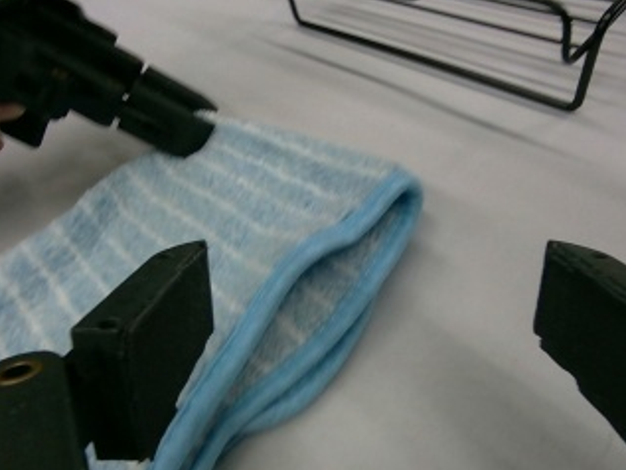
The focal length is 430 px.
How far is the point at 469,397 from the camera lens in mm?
131

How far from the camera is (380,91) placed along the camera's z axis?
0.23m

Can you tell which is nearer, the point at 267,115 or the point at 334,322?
the point at 334,322

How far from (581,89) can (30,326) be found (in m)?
0.24

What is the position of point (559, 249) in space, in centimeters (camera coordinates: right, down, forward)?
(5.1, 0.3, 8.6)

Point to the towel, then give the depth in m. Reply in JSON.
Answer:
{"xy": [243, 206], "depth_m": 0.175}

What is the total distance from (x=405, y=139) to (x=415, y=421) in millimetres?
130

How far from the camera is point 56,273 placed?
181 millimetres

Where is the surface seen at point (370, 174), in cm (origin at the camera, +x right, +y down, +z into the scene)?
(2.1, -2.2, 15.4)

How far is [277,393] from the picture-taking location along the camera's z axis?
0.14 meters

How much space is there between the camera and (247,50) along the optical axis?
0.30m

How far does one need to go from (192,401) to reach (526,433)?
0.10m

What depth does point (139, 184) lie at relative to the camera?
0.679ft

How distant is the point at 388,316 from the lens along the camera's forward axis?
6.08 inches

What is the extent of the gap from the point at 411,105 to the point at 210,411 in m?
0.17

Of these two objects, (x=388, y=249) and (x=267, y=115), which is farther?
(x=267, y=115)

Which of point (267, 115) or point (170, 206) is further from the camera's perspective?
point (267, 115)

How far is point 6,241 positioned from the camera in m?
0.24
